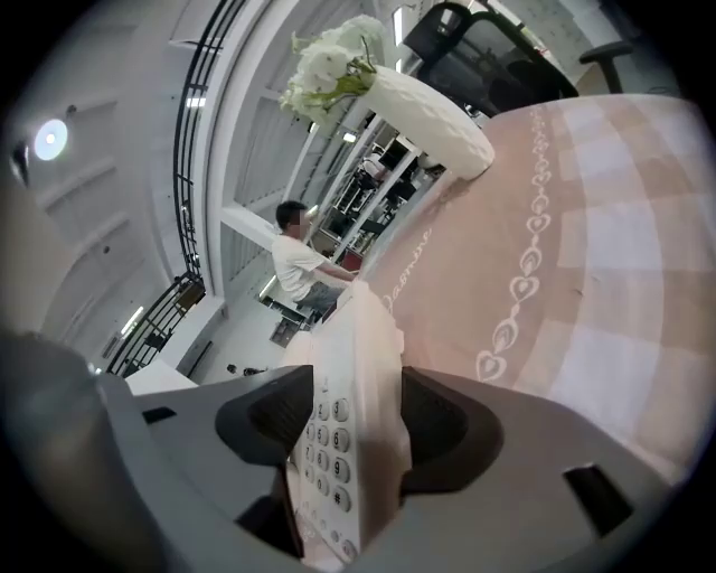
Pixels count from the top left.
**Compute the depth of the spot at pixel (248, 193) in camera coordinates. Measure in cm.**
240.3 cm

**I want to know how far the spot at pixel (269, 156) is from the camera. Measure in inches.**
85.8 in

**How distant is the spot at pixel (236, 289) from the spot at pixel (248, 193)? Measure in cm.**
265.6 cm

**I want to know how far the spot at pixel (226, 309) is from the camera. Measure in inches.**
144.7 in

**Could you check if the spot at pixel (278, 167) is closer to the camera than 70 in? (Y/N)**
N

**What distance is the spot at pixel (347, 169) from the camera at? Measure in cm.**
132.1 cm

